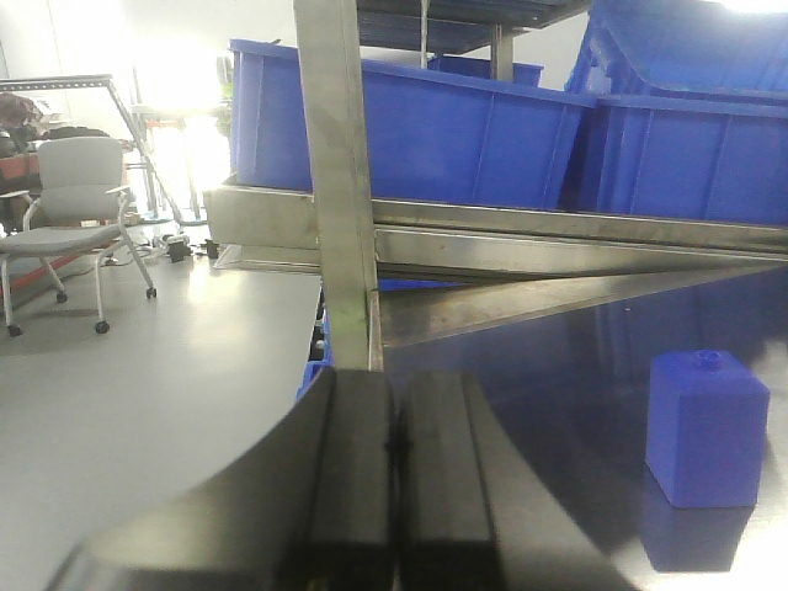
Which lies at a shorter distance from the camera: the squat blue block near <706, 425> or the grey office chair near <68, 209>?

the squat blue block

How long is the squat blue block near <706, 425> in actual size?

It comes to about 0.3 feet.

